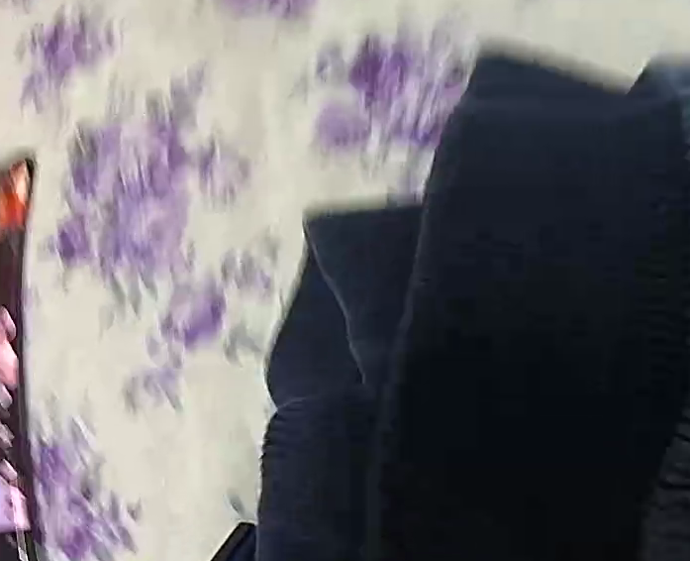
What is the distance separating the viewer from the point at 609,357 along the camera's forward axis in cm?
7.8

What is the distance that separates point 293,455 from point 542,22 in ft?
0.42

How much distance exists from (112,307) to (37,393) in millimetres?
41

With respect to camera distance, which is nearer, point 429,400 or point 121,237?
point 429,400

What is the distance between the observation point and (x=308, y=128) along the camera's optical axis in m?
0.17

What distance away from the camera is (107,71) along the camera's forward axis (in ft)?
0.66

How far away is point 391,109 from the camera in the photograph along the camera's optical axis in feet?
0.52

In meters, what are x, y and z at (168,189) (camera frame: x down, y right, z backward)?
(-0.028, -0.054, -0.177)

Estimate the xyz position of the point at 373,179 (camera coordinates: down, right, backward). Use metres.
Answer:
(-0.026, 0.007, -0.155)

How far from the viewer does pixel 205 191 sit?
0.564ft

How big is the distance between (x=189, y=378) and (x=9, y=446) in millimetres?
78

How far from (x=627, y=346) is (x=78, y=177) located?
0.18m

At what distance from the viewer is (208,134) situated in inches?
6.97

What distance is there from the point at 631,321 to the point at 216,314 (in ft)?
0.36

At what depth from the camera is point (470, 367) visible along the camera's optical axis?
82mm

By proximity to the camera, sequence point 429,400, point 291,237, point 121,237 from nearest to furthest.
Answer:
point 429,400, point 291,237, point 121,237

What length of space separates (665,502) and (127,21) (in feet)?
0.74

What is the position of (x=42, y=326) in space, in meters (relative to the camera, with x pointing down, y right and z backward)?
(0.011, -0.101, -0.183)

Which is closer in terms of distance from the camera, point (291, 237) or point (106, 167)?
point (291, 237)

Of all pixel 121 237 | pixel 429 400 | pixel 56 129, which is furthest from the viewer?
pixel 56 129

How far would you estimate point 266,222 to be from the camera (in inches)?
6.38

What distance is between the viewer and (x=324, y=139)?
0.16 metres
